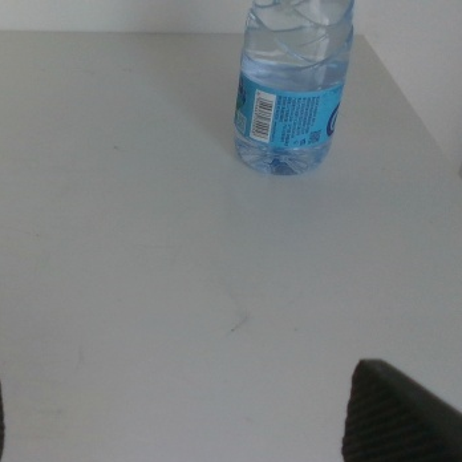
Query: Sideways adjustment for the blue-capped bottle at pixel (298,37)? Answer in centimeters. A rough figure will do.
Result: right by 8 cm
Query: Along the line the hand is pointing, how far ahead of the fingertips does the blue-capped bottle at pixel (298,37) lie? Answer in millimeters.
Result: 260 mm
